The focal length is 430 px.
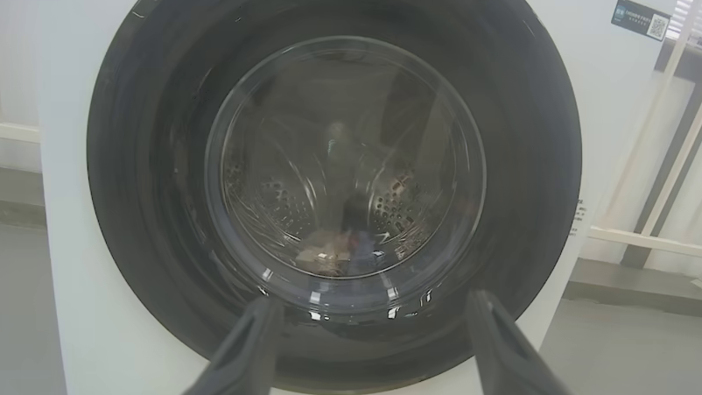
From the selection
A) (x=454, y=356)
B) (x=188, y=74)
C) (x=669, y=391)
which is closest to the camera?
(x=188, y=74)

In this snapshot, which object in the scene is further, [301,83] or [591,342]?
[591,342]

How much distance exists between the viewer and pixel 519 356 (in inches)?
3.04

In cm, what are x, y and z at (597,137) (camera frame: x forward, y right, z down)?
(46.9, 27.7, -6.7)

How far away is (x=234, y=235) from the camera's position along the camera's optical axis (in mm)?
482

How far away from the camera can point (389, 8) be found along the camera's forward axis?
404 mm

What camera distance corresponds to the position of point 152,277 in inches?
17.69

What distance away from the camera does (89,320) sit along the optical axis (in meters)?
0.492

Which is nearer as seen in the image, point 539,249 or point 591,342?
point 539,249

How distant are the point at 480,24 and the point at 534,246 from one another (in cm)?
23.9

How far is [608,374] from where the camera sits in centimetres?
102.6

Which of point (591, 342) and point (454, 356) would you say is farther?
point (591, 342)

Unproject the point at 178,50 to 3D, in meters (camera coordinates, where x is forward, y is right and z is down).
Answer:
(0.396, -0.146, -0.124)

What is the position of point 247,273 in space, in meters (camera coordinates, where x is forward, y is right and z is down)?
(0.487, -0.116, 0.087)

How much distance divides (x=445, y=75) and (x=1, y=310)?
1.002 m

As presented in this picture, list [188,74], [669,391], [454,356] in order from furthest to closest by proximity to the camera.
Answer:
1. [669,391]
2. [454,356]
3. [188,74]

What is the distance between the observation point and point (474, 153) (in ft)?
1.511

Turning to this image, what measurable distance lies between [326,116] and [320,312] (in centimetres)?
22.2

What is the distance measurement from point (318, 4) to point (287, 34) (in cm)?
3.9

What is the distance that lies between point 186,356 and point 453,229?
0.356m

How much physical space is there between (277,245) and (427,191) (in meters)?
0.181

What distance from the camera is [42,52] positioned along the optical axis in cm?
41.7

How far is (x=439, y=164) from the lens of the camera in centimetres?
47.2
